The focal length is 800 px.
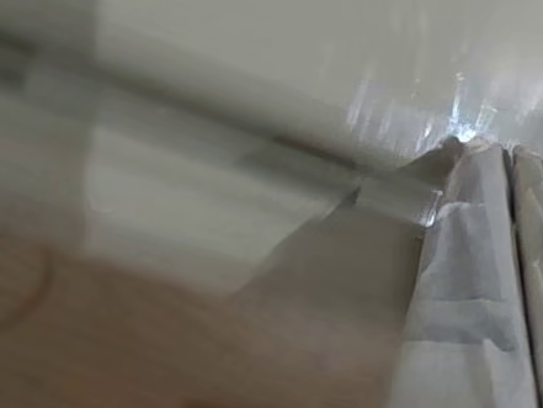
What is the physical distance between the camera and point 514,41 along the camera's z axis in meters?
0.118

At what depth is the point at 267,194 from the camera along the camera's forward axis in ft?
0.437

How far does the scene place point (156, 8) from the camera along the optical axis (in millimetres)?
124

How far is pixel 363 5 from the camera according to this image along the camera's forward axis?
0.122 meters
